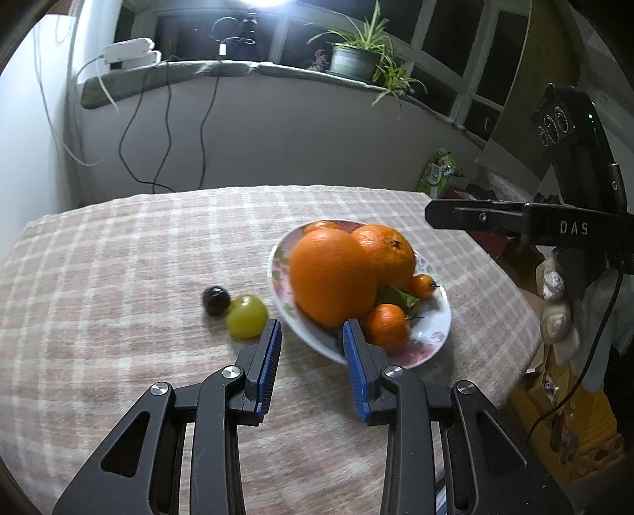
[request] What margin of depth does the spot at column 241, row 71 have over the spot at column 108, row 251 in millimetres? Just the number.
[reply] 207
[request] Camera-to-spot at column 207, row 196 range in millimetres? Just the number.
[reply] 313
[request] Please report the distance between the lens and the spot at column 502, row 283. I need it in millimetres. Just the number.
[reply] 325
